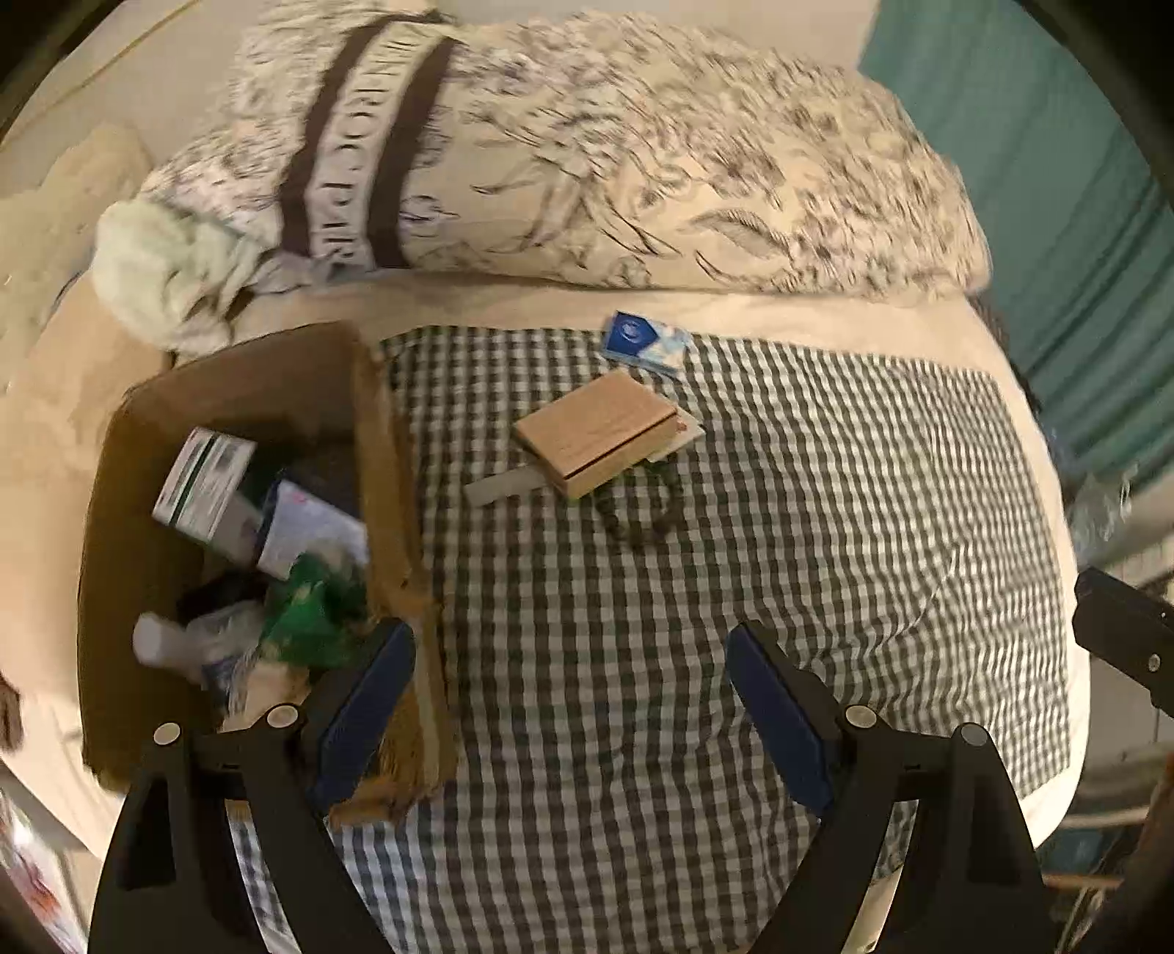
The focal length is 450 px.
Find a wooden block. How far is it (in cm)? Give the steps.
Position in the image: (594, 434)
Edge pixels: (584, 386), (628, 468)
Size in pixels = sqrt((628 - 584)^2 + (468 - 386)^2) = 93 px
Real size: about 7.3 cm
Distance = focal length * real size / size in pixels = 450 * 7.3 / 93 = 35.3 cm
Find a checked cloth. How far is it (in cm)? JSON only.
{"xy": [771, 529], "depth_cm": 33.0}
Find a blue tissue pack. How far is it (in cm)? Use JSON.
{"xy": [644, 340], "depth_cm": 39.6}
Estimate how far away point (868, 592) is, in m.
0.32
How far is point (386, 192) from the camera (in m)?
0.32
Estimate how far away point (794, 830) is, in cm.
23.9
